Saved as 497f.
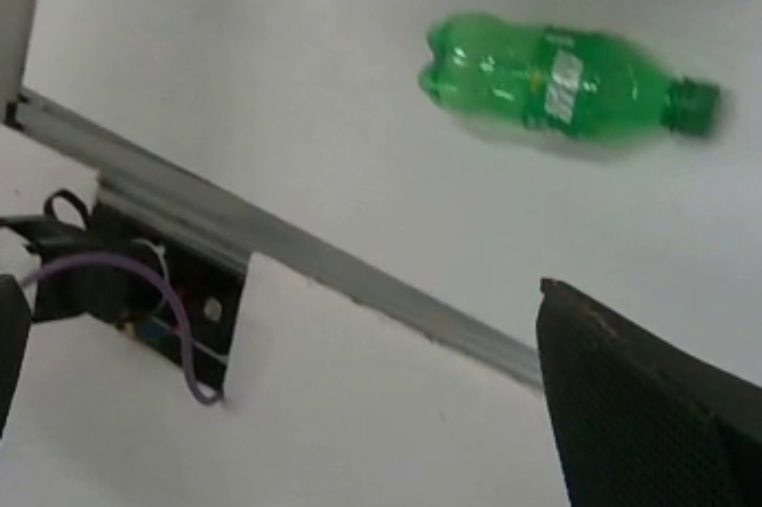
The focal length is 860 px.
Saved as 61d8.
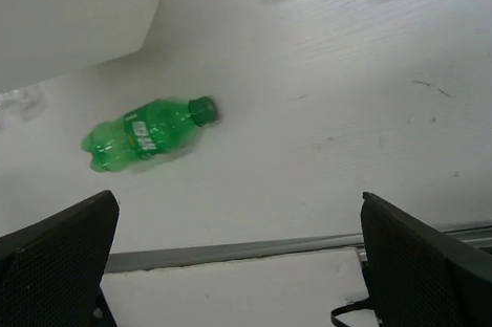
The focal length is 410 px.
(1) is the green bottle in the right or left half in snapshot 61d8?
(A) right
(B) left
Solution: B
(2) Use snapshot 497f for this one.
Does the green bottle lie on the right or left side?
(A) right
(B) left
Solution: A
